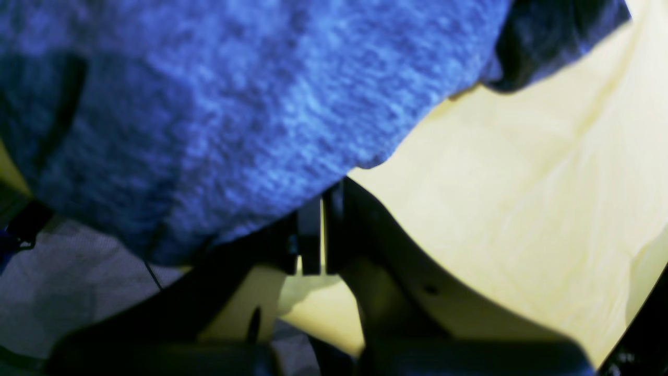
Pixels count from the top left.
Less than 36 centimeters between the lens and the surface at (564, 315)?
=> yes
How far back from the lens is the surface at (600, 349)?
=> 32.7 centimeters
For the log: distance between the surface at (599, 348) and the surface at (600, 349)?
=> 0.5 centimeters
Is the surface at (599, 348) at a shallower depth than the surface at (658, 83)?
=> no
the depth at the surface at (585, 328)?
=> 29.3 centimeters
